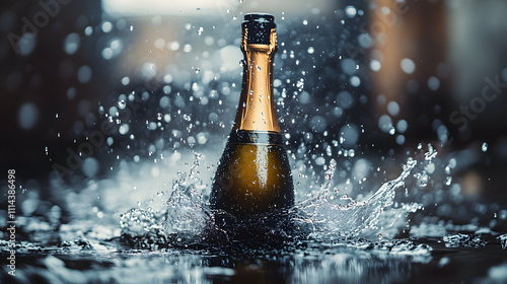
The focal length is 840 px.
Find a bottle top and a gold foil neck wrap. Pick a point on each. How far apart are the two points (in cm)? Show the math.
Bottle top: at (259, 27), depth ≈ 86.7 cm
Gold foil neck wrap: at (258, 87), depth ≈ 89.5 cm
Difference across the image ≈ 6.0 cm
Depth difference = 89.5 - 86.7 = 2.8 cm
Distance = √(difference across the image² + depth difference²) = √(6.0² + 2.8²) = 6.6 cm
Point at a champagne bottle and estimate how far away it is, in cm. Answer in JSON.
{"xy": [255, 134], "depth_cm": 90.9}
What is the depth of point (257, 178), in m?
0.909
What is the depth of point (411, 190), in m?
1.119
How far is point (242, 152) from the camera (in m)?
0.911
